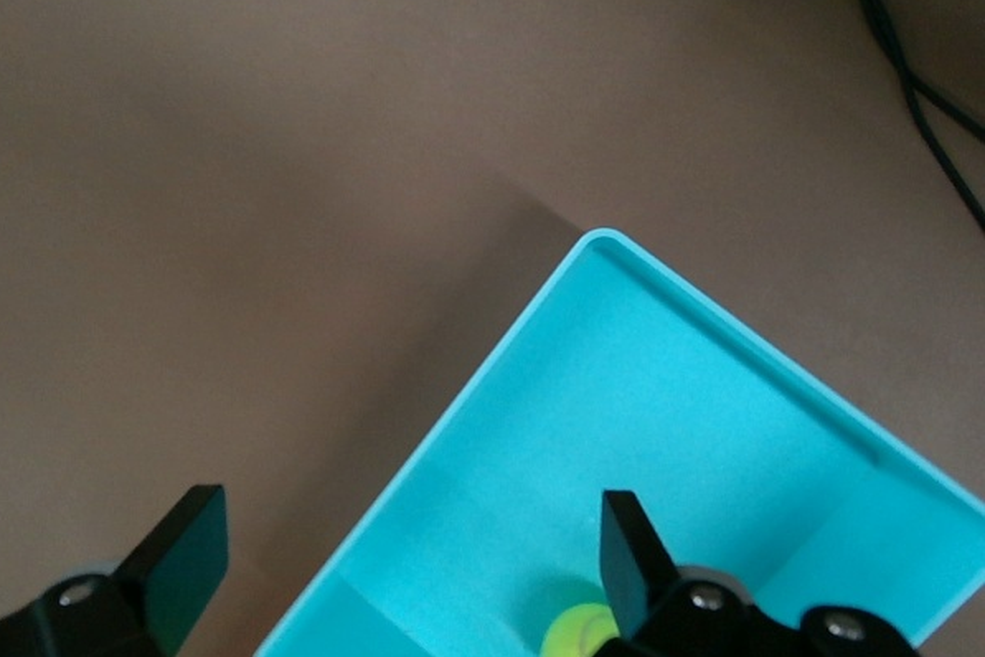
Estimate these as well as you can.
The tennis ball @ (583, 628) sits 38.1 cm from the camera.
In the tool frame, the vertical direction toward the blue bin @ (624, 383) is down.
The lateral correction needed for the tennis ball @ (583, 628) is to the right.
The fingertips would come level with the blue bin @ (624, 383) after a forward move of 23.0 cm.
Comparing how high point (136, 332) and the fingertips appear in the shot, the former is higher.
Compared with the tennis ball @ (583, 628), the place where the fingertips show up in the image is higher.
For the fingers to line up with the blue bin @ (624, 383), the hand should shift 11.5 cm right.
